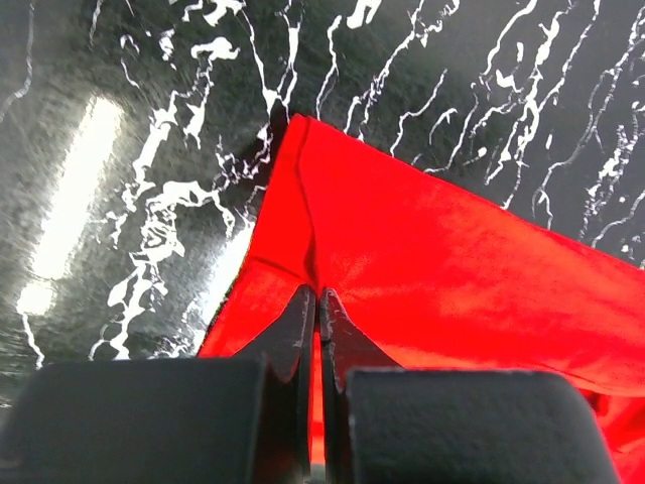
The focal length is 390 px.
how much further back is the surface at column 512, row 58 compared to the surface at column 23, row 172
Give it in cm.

About 7 cm.

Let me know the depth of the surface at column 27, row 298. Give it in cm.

About 21 cm.

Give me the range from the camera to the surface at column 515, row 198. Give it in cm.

About 29 cm.

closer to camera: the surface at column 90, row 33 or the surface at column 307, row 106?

The surface at column 90, row 33.

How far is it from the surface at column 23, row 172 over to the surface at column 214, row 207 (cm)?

About 9 cm.

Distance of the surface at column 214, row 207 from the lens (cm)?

About 22 cm.

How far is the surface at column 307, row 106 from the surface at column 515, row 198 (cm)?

About 17 cm.

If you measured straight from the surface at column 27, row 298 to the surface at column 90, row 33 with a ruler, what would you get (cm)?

About 14 cm.

